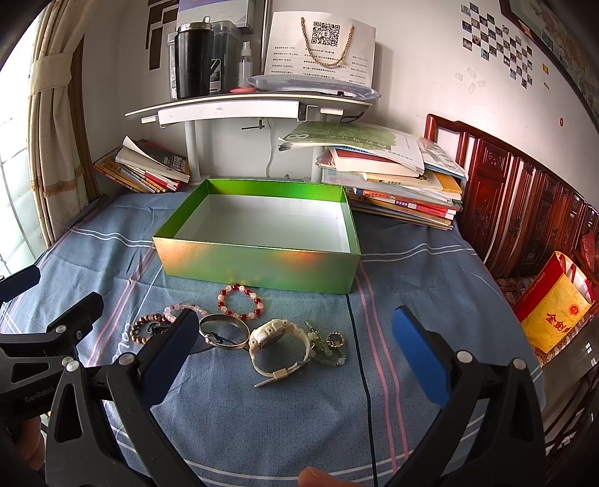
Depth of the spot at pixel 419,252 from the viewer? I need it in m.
0.364 m
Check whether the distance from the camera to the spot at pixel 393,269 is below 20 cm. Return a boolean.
False
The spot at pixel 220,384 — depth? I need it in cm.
19.7 cm
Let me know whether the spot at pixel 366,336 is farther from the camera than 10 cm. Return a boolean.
True
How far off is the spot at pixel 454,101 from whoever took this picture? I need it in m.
0.484 m
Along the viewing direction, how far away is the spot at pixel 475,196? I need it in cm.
61.7 cm
